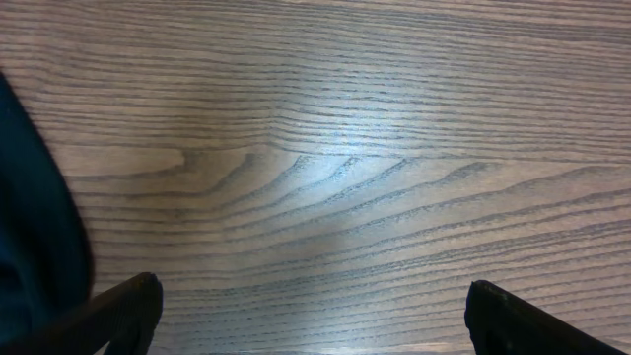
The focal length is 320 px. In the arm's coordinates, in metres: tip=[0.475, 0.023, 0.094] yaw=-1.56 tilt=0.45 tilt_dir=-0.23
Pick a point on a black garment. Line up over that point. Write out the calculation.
Black garment: pixel (44, 248)
Spot straight below the gripper: (296, 231)
Offset right in the picture ≈ -0.127 m
Offset up in the picture ≈ -0.005 m
Picture right, in the arm's axes = (cos(yaw), sin(yaw)) = (cos(-1.56), sin(-1.56)) = (0.011, -1.000)
Picture up, in the arm's axes = (-sin(yaw), cos(yaw)) = (1.000, 0.011)
Move = offset right × picture right + offset up × picture up = -0.127 × (0.011, -1.000) + (-0.005) × (1.000, 0.011) = (-0.006, 0.127) m
New position = tip + move = (0.475, 0.023) + (-0.006, 0.127) = (0.469, 0.150) m
Distance to move = √((-0.006)² + 0.127²) = 0.127 m
Lined up already (within 0.02 m)? 0.127 ≥ 0.02, so no
